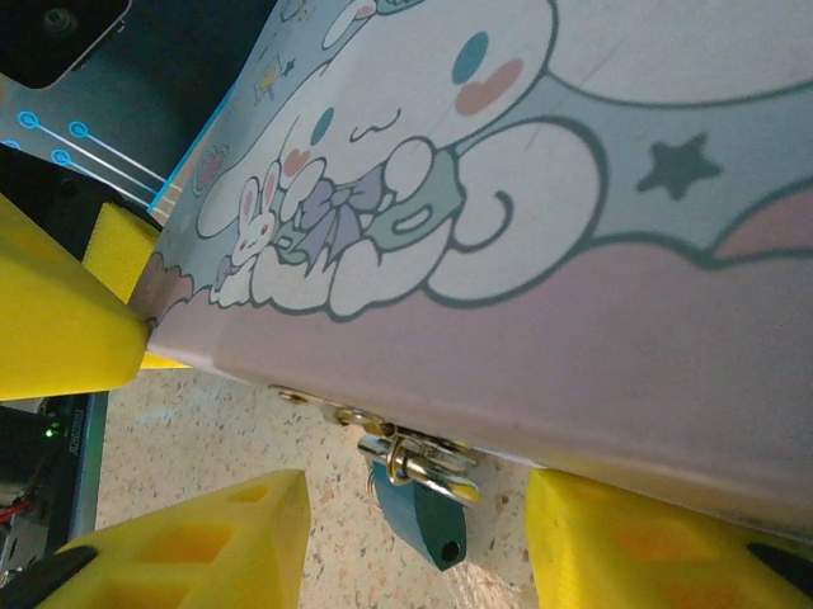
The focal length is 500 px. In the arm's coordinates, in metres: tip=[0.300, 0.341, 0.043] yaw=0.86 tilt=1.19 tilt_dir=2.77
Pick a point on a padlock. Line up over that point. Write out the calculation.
Padlock: at (424, 509)
Where the gripper would land: (415, 494)
Gap right in the image ~ -0.011 m
Gap up in the image ~ 0.002 m
Image right, in the arm's axes = (cos(yaw), sin(yaw)) = (cos(0.86), sin(0.86)) = (0.652, 0.758)
Image up, in the arm's axes = (-sin(yaw), cos(yaw)) = (-0.758, 0.652)
Move = gap right * image right + gap up * image up = -0.011 * (0.652, 0.758) + 0.002 * (-0.758, 0.652) = (-0.009, -0.007) m
Target = tip + move = (0.300, 0.341) + (-0.009, -0.007) = (0.291, 0.334) m
Length of the move = sqrt((-0.009)**2 + (-0.007)**2) = 0.011 m
Lined up already (within 0.02 m)? 0.011 < 0.02, so yes
